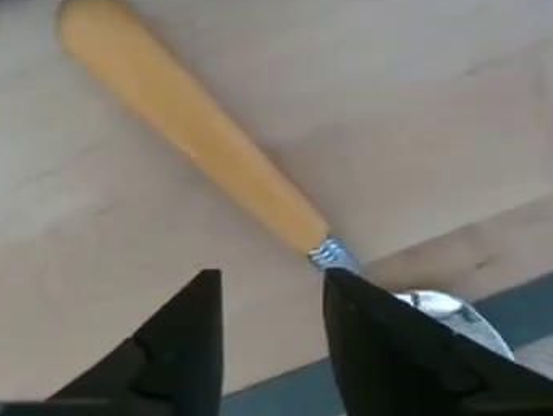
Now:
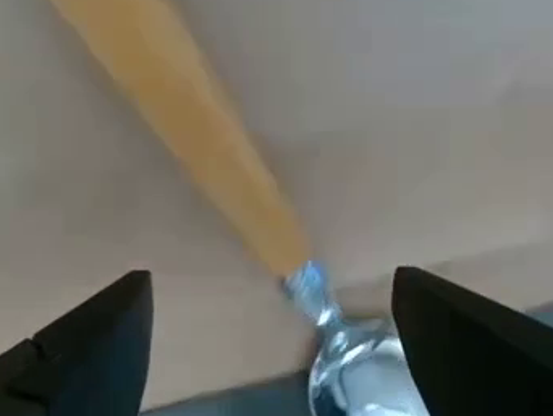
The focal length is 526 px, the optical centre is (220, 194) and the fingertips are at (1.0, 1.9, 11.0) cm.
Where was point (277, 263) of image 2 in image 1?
[303, 245]
